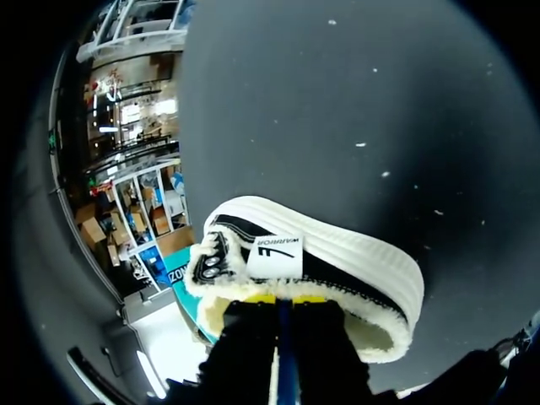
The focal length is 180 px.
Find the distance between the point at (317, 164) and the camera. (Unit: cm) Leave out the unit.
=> 12.4
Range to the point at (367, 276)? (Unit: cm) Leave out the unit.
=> 8.2
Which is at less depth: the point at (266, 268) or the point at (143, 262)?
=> point at (266, 268)
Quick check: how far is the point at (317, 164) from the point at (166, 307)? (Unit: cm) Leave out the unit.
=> 403.9
